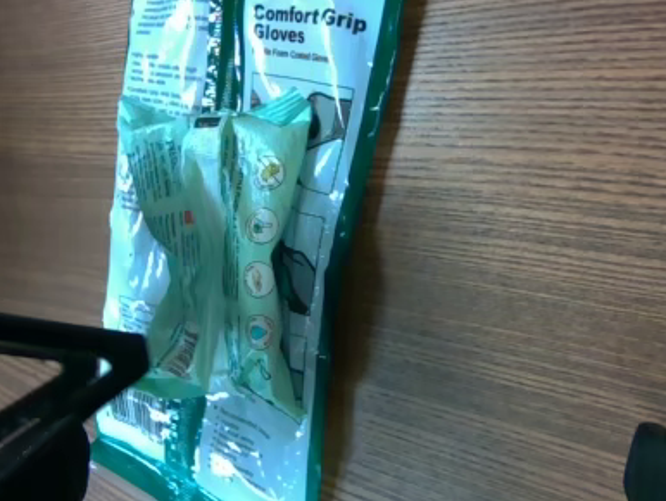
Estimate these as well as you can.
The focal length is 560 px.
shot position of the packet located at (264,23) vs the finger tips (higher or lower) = Higher.
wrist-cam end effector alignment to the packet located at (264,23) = Left: 3.6 cm, up: 5.9 cm.
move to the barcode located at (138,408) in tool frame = Left: 10.6 cm, down: 11.3 cm, forward: 14.0 cm.
